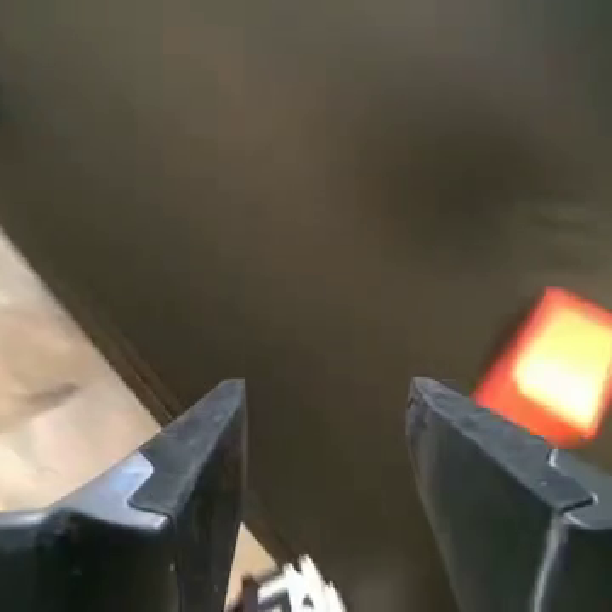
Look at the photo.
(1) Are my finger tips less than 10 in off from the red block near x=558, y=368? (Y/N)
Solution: Y.
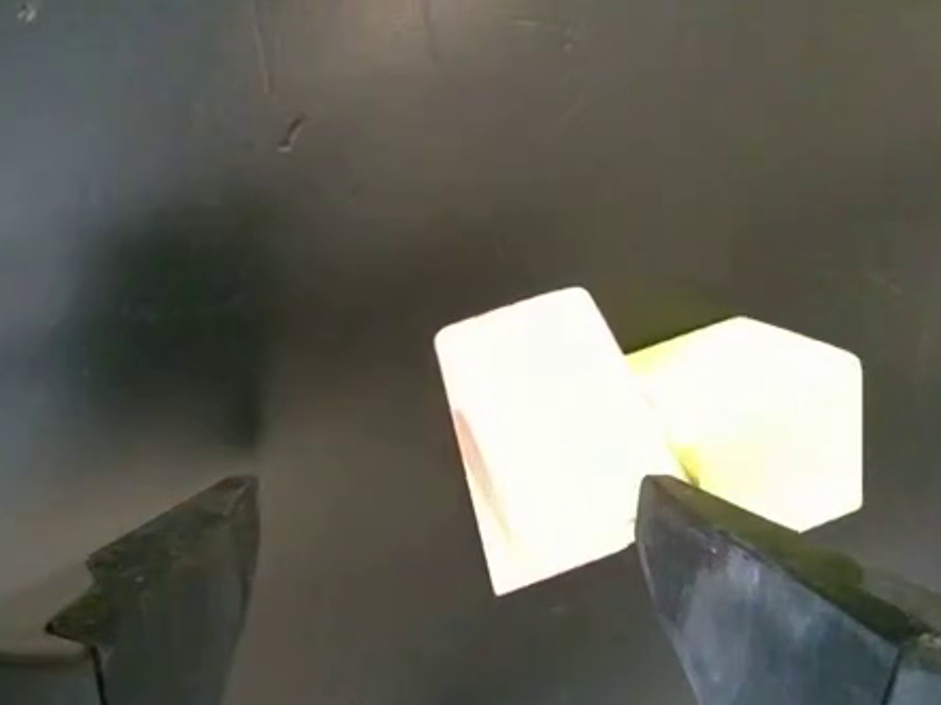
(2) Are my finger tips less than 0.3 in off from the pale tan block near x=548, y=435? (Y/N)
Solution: N.
